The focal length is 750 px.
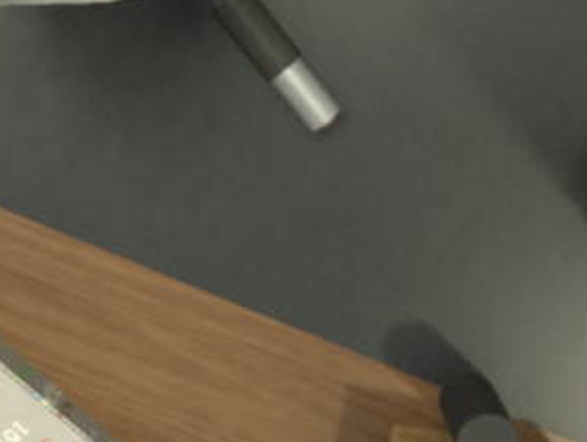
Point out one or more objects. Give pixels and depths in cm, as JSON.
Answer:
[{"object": "cap", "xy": [477, 422], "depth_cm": 25.3}, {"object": "battery", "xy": [277, 58], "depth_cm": 23.1}]

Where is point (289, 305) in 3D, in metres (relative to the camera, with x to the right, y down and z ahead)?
(-0.002, 0.031, 0.270)

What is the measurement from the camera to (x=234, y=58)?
245 millimetres

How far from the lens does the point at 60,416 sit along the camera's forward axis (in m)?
0.268

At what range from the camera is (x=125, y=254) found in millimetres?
263

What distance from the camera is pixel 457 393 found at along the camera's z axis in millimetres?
269

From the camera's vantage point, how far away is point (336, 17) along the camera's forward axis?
242mm

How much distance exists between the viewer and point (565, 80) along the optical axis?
0.249 metres

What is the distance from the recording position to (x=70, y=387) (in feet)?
0.911

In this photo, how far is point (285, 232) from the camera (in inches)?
10.33
